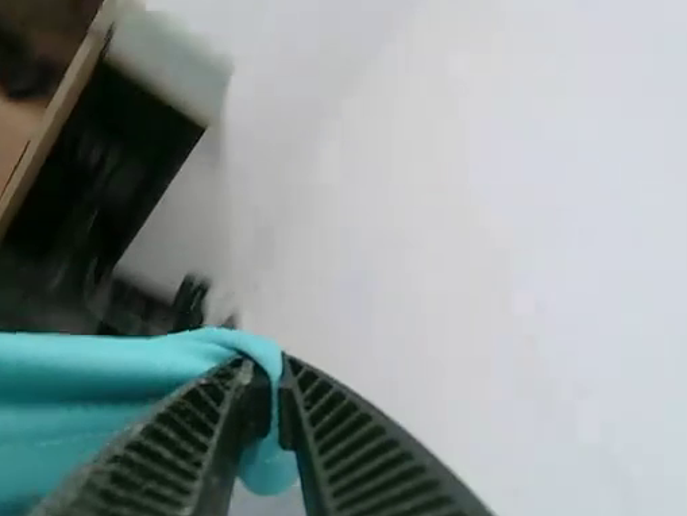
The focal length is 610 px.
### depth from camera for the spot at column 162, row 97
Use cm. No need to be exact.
166 cm.

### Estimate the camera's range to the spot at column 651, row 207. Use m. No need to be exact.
0.71 m.

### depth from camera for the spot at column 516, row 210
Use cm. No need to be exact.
89 cm.

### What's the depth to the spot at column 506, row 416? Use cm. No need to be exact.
76 cm.

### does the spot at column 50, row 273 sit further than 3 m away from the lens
No.

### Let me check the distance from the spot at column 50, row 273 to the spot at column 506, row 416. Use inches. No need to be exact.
56 in.

